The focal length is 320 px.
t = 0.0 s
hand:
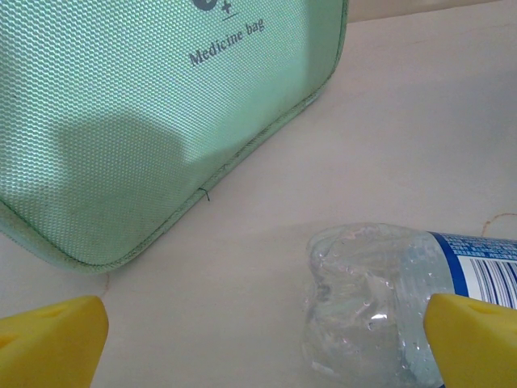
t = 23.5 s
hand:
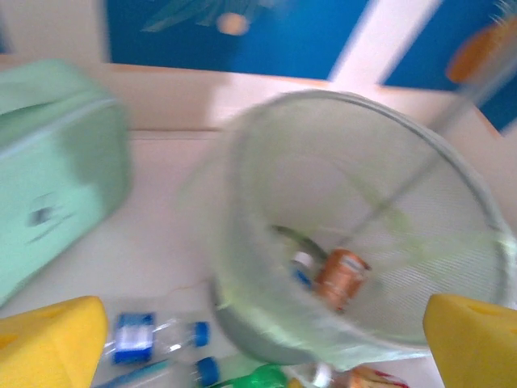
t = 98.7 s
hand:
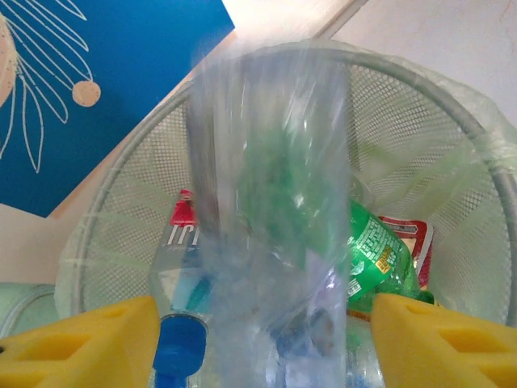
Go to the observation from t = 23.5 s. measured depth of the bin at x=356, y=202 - 44.9 centimetres
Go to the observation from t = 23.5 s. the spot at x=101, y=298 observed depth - 42.4 centimetres
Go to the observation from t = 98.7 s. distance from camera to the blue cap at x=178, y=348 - 17.8 centimetres
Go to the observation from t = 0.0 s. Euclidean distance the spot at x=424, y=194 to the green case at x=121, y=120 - 17.7 centimetres
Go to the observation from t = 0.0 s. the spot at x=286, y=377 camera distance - 14.0 centimetres
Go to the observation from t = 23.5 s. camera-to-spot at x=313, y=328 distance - 20.2 centimetres
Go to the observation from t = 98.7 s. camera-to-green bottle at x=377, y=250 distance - 19.5 centimetres
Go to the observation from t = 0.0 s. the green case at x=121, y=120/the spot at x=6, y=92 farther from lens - the green case at x=121, y=120
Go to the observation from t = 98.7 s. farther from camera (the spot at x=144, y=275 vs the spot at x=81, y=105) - the spot at x=81, y=105
